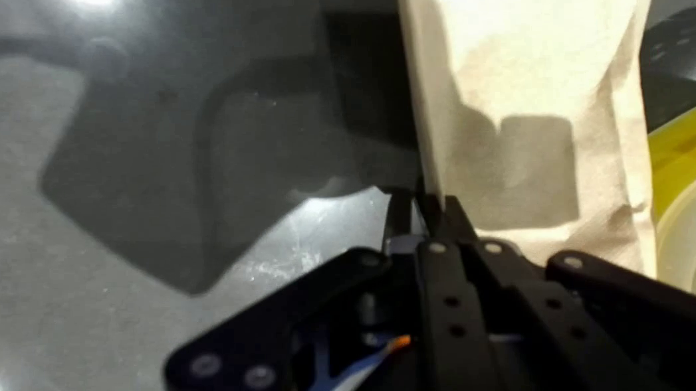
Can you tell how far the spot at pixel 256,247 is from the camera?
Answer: 20.5 cm.
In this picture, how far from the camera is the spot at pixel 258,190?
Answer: 19.7 cm.
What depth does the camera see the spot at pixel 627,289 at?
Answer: 11.0 cm.
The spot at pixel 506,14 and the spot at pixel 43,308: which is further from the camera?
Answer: The spot at pixel 43,308.
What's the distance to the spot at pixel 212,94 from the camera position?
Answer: 18.3 cm.
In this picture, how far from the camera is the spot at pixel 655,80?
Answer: 20.6 cm.
